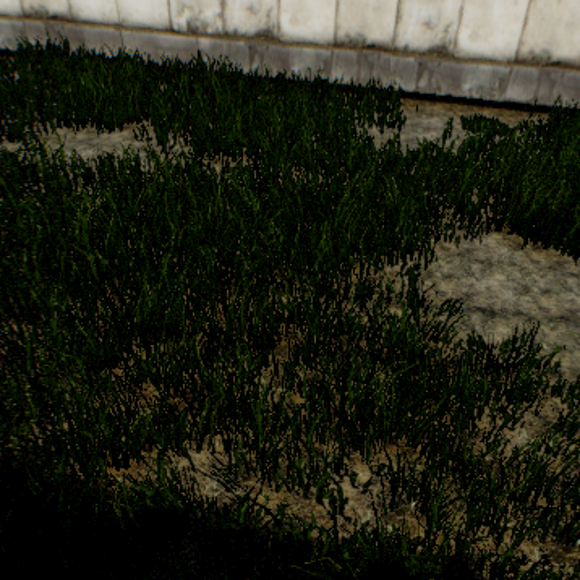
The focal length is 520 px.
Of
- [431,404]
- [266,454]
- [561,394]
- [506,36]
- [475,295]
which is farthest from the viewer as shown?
[506,36]

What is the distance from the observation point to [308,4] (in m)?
11.6

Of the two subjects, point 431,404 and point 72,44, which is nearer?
point 431,404

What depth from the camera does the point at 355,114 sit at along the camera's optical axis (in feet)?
35.4

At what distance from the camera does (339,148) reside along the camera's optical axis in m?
7.51

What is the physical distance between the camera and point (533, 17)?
1057 centimetres

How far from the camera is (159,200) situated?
629cm

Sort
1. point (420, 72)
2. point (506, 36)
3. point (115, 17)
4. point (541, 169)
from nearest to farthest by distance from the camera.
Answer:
point (541, 169), point (506, 36), point (420, 72), point (115, 17)

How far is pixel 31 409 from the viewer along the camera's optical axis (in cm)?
345

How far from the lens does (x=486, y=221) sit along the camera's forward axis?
6460 mm

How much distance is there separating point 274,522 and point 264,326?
6.43ft

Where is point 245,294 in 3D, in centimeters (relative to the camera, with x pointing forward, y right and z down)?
(433, -36, 7)

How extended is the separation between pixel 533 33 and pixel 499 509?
10604 mm

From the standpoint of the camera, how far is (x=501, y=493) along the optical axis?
287 centimetres

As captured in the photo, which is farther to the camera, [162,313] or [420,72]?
[420,72]

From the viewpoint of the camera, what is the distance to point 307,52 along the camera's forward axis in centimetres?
1200

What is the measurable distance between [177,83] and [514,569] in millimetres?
11245

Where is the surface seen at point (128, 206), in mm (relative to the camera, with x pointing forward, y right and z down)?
(5959, -1742, -847)

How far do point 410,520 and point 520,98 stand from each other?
34.8ft

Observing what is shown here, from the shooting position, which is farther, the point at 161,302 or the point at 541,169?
the point at 541,169

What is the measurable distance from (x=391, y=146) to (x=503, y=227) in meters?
2.68

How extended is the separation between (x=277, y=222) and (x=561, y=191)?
3.84 metres

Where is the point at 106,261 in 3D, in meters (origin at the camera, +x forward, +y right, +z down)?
(4.80, -1.63, -0.21)
